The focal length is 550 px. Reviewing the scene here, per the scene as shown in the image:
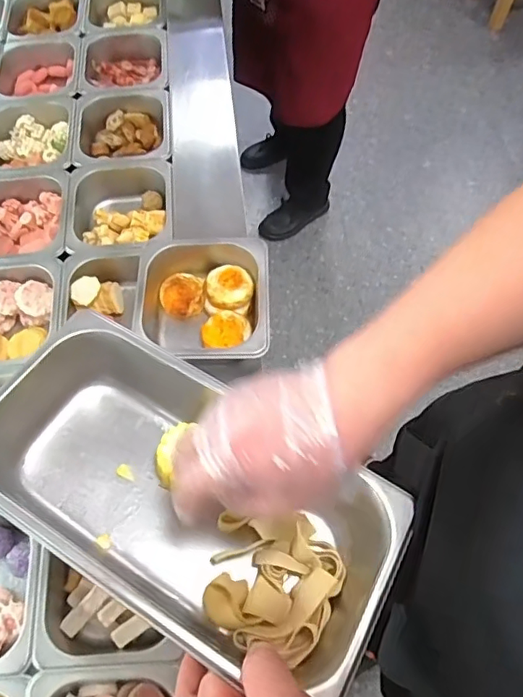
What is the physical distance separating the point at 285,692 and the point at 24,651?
1.233 feet

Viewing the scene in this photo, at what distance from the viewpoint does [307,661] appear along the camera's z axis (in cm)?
39.1

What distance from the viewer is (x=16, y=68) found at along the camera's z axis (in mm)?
1085

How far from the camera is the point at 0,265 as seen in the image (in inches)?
30.88

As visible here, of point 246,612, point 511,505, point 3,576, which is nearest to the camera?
point 511,505

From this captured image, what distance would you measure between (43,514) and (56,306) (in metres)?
0.412

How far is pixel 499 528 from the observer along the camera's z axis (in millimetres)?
339

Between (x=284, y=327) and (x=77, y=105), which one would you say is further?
(x=284, y=327)

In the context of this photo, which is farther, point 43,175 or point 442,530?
point 43,175

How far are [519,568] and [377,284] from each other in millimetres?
1447

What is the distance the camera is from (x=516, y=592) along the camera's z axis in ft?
1.012

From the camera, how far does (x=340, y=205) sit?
1898mm

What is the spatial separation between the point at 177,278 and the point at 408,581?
46.9 cm

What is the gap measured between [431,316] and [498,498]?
4.71 inches

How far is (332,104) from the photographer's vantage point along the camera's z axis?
4.980 feet

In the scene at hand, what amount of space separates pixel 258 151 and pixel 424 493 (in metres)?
1.766

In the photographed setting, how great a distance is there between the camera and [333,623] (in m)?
0.412

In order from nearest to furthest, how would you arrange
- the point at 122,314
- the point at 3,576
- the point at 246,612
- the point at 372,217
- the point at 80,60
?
the point at 246,612 < the point at 3,576 < the point at 122,314 < the point at 80,60 < the point at 372,217

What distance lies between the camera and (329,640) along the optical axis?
0.404 meters

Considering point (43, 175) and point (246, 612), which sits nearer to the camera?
point (246, 612)

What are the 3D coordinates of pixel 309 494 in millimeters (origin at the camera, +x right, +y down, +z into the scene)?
(28, 87, 334)

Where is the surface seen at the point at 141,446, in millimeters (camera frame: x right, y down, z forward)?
(-108, 87, 484)

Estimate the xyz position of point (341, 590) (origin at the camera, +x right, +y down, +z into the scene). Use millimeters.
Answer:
(58, 180, 421)
